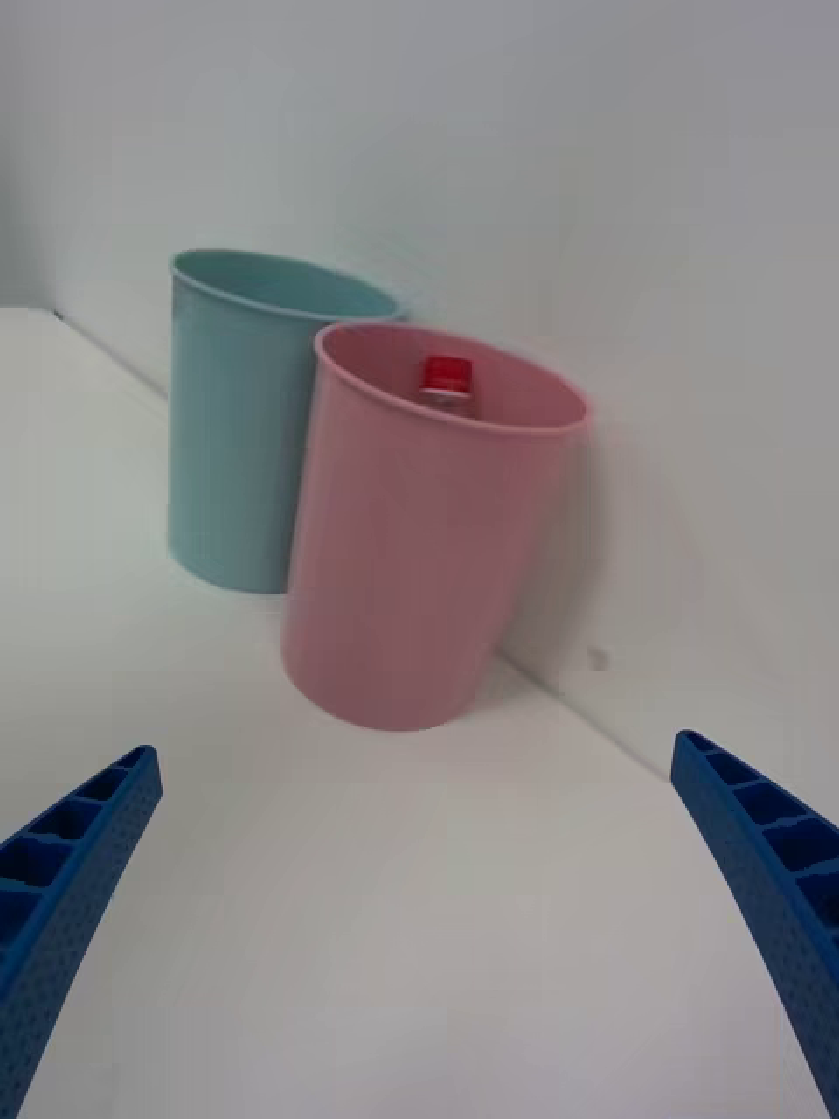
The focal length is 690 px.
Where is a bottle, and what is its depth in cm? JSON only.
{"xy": [450, 387], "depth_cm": 45.1}
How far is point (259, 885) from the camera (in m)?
0.349
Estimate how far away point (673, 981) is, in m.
0.359
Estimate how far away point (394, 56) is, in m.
0.479
